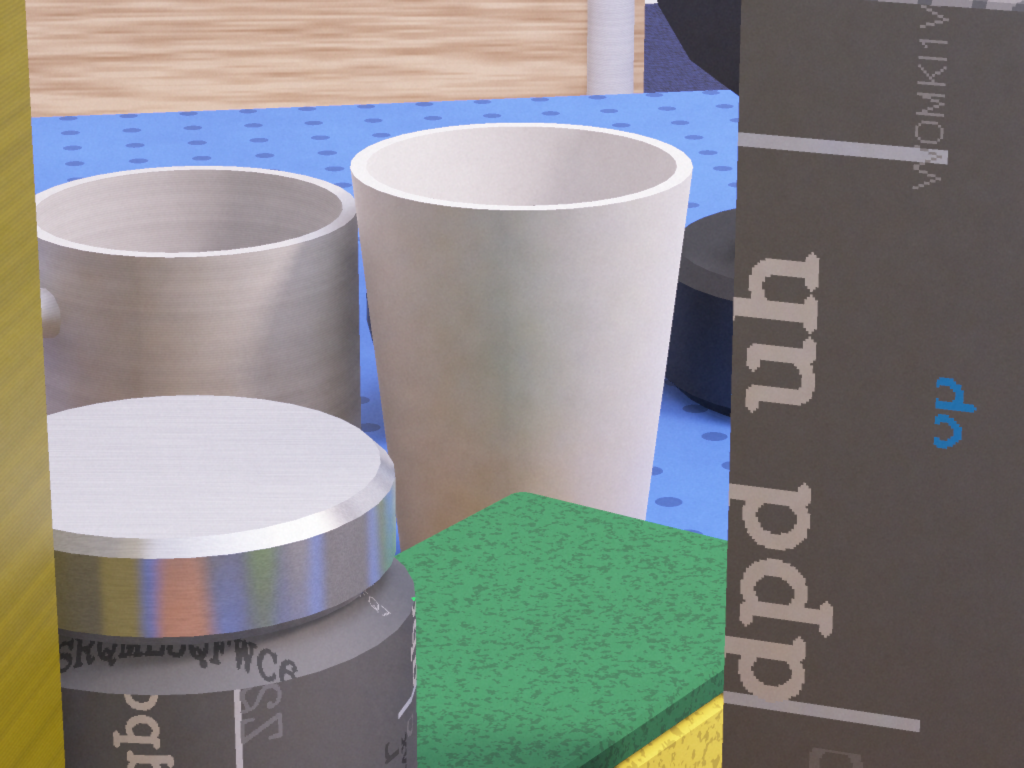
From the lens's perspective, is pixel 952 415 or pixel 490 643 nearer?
pixel 952 415

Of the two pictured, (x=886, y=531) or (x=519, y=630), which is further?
(x=519, y=630)

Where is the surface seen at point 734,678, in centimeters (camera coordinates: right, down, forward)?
(3.1, 4.1, 42.5)

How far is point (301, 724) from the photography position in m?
0.399

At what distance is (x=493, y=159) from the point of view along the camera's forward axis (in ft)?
2.040

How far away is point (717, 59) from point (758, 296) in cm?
31.1

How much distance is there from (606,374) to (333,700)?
0.188 metres

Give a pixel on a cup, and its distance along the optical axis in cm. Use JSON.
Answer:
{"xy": [519, 312], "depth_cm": 56.9}

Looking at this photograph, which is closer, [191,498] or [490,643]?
[191,498]

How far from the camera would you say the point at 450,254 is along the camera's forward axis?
567mm

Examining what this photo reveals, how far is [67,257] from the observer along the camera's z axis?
0.584m

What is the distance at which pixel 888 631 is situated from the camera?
0.415 m

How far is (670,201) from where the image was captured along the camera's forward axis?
577 millimetres

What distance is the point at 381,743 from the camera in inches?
16.23

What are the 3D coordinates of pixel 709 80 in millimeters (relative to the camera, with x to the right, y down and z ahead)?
(297, -457, 4547)

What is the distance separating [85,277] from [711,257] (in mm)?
203

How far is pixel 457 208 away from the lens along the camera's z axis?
0.563 meters

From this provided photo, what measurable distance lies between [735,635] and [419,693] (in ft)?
0.254
